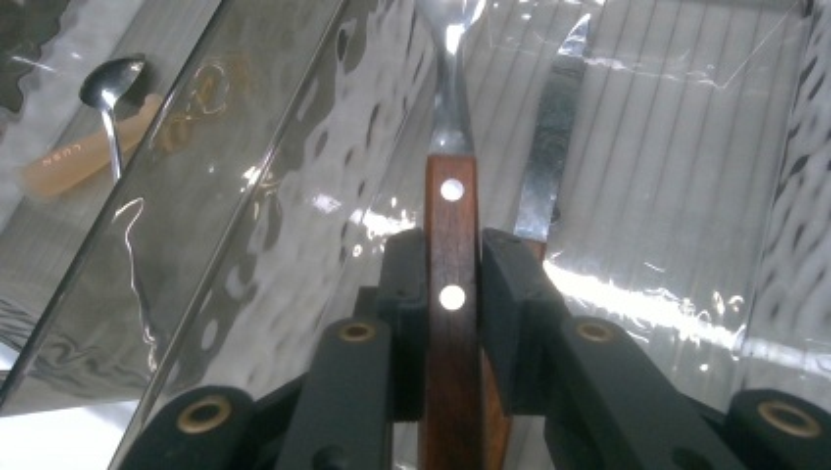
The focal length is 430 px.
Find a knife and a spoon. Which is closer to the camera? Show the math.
Knife: pixel (537, 216), depth: about 17.4 cm
Spoon: pixel (114, 75), depth: about 22.8 cm
Compare the depths: 17.4 < 22.8
Closer to the camera: knife
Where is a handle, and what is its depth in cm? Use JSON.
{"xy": [67, 165], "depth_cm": 21.2}
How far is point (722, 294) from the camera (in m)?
0.155
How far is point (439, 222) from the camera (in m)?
0.087
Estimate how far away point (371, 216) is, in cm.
18.7
